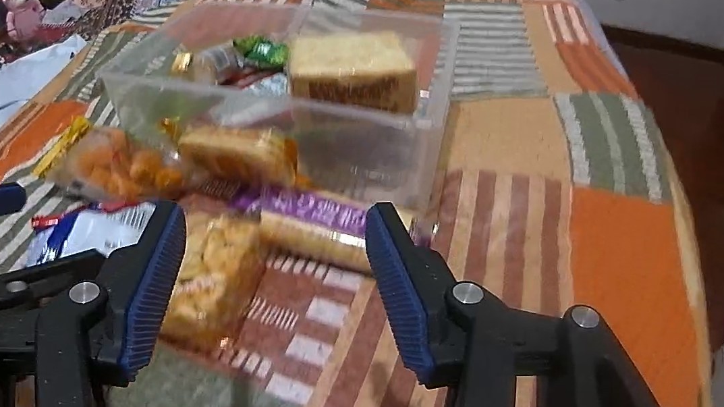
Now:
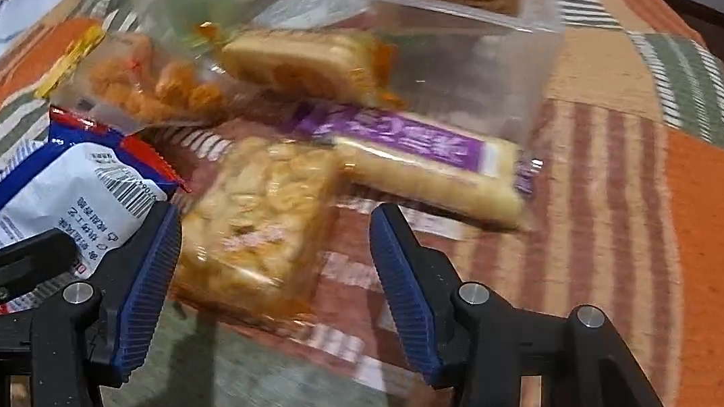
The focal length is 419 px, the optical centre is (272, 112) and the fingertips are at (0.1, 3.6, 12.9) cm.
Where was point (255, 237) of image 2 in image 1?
[193, 285]
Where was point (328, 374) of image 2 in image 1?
[246, 386]
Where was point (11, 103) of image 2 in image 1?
[11, 176]
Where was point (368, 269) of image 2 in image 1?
[280, 311]
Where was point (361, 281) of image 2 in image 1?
[274, 320]
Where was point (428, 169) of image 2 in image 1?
[332, 238]
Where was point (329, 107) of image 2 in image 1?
[260, 187]
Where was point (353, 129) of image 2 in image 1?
[276, 205]
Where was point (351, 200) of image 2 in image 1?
[275, 260]
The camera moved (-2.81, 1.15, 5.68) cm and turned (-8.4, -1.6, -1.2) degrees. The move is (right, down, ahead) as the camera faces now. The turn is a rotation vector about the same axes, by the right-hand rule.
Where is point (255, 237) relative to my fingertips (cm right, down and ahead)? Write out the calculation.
Match in image 1: (193, 285)
Lens distortion: too large to triangulate
Depth by eye ≈ 13.6 cm
Right of the camera ≈ -0.6 cm
Down from the camera ≈ 4.2 cm
Offset = (right, down, depth) - fingertips = (-0.6, 4.2, 13.6) - (0.1, 3.6, 12.9) = (-0.7, 0.6, 0.7) cm
If I closed now, would that point be between the fingertips? maybe
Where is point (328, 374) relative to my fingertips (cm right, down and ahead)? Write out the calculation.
Match in image 1: (246, 386)
Lens distortion: too large to triangulate
Depth by eye ≈ 12.0 cm
Right of the camera ≈ 1.9 cm
Down from the camera ≈ 8.8 cm
Offset = (right, down, depth) - fingertips = (1.9, 8.8, 12.0) - (0.1, 3.6, 12.9) = (1.8, 5.2, -0.9) cm
If I closed now, would that point be between the fingertips? no
